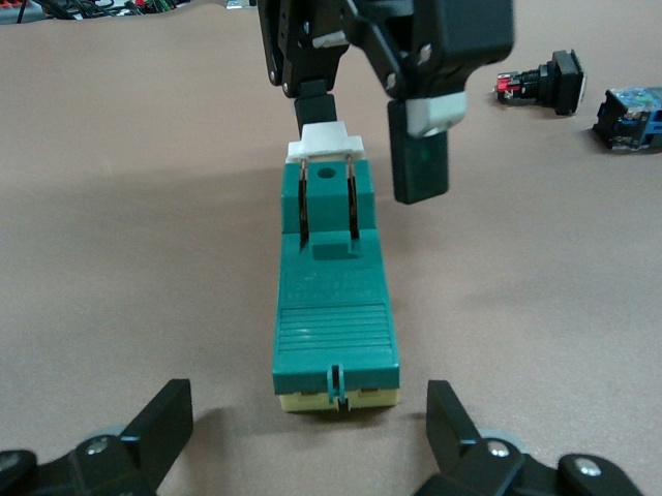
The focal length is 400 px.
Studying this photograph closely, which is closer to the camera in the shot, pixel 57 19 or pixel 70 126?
pixel 70 126

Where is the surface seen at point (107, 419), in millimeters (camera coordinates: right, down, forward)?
(-88, 64, 153)

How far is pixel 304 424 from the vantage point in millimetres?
149

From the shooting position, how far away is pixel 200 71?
0.420m

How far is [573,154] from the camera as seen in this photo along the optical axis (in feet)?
0.901

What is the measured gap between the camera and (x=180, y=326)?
0.184 metres

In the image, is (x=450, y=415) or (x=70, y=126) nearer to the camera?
(x=450, y=415)

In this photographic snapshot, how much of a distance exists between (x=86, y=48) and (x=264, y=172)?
0.401 m

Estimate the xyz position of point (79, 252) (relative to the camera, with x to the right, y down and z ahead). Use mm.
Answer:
(-143, 0, 223)

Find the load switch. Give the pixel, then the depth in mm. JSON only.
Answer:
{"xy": [331, 300], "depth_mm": 152}

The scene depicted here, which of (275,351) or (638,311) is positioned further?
(638,311)

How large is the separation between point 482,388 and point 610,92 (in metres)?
0.244

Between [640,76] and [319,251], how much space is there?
0.382m

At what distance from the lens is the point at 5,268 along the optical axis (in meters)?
0.217

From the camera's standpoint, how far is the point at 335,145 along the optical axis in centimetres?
19.8

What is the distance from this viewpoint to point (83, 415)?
15.4 cm

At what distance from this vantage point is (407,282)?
0.646 ft

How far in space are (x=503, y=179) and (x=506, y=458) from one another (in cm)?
19.7
